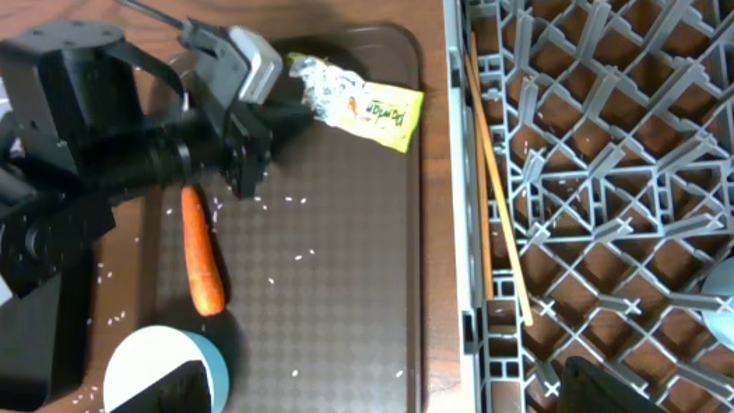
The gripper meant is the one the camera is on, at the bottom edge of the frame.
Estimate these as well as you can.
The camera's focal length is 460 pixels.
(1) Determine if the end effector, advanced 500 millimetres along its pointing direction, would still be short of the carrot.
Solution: No
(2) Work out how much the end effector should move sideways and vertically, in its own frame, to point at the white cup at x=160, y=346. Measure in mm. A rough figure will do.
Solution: 218 millimetres to the left, 209 millimetres down
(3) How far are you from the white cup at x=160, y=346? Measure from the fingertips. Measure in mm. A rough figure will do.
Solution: 407 millimetres
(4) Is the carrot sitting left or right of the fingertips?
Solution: Left
